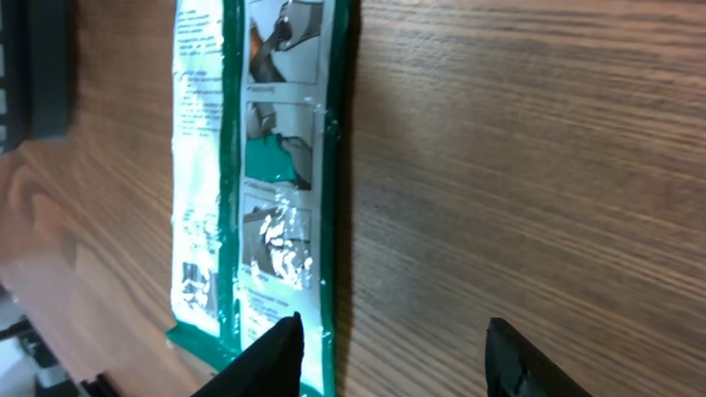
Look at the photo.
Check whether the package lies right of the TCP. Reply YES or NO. NO
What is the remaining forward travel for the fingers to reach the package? 13.6 centimeters
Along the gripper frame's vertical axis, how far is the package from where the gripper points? up by 6.3 centimeters
